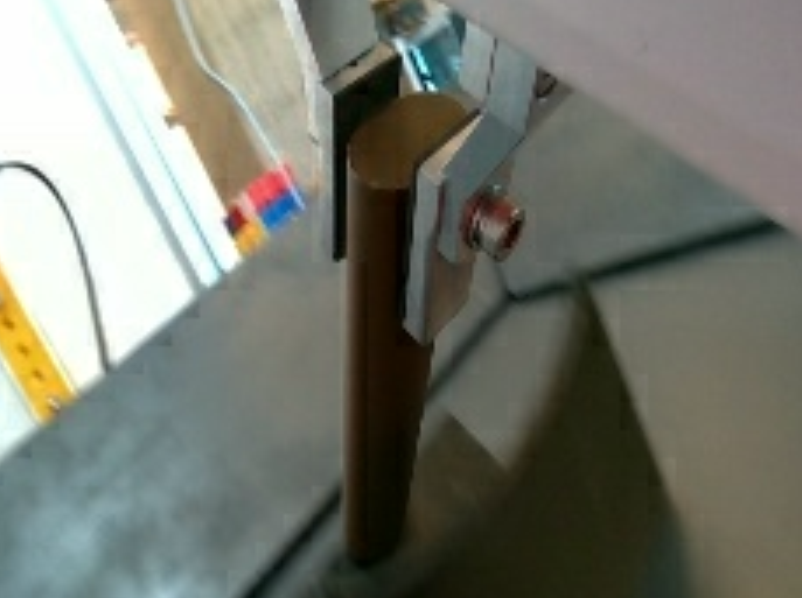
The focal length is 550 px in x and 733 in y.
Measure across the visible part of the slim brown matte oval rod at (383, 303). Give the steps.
Physical size ≈ 14.6 cm
Opposite edges: (350, 556), (412, 95)
Apparent size = √((412 − 350)² + (556 − 95)²) = 465 px
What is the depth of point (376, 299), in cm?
13.6
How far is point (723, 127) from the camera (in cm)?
6.1
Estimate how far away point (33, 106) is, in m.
0.507
